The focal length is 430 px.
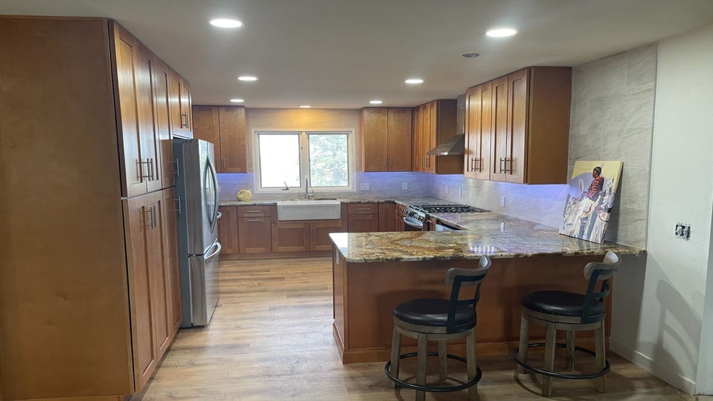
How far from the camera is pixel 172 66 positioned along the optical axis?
330 centimetres

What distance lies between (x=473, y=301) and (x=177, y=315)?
7.72 ft

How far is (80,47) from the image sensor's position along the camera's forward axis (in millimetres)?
2178

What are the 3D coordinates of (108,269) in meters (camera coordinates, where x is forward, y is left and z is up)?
(2.32, 1.35, -0.38)

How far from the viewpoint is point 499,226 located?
3.79 m

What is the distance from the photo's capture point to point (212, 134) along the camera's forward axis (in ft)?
19.2

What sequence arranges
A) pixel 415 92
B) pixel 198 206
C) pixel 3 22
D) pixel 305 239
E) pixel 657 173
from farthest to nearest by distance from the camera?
pixel 305 239 → pixel 415 92 → pixel 198 206 → pixel 657 173 → pixel 3 22

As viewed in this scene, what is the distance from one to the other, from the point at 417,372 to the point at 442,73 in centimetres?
243

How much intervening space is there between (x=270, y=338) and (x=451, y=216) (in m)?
2.16

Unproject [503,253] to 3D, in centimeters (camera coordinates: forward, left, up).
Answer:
(274, -94, -34)

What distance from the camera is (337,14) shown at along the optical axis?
6.86ft

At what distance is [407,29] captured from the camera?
2.34 metres

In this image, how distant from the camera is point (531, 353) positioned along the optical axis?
308 cm

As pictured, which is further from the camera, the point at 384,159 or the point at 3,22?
the point at 384,159

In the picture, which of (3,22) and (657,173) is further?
(657,173)

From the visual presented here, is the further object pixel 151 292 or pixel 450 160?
pixel 450 160

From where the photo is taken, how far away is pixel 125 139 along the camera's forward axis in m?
2.31

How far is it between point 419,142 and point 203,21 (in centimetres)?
416

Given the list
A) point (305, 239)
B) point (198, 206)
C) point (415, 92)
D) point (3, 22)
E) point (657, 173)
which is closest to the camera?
point (3, 22)

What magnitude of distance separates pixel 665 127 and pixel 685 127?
5.4 inches

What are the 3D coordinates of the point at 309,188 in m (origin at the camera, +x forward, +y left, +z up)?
(6.52, 0.72, 0.18)

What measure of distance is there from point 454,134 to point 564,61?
228 centimetres

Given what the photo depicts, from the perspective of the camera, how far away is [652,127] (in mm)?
2723
